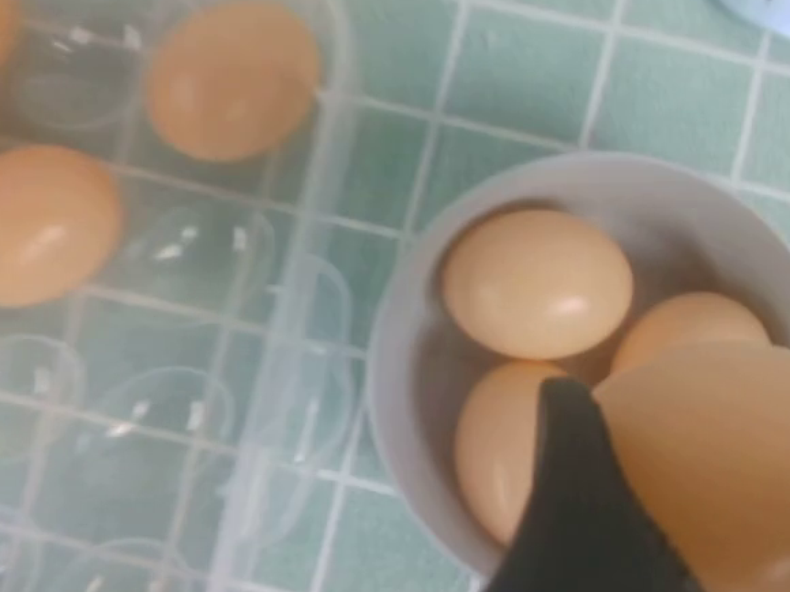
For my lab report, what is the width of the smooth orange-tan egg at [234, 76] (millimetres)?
50 mm
